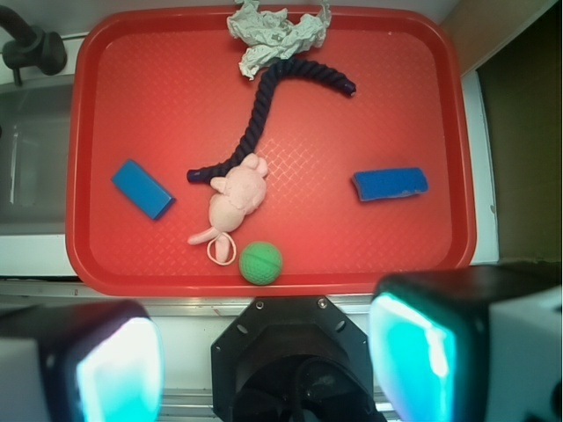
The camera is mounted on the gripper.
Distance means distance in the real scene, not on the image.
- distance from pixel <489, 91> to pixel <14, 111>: 54 centimetres
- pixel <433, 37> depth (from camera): 31 centimetres
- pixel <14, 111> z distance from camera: 30 centimetres
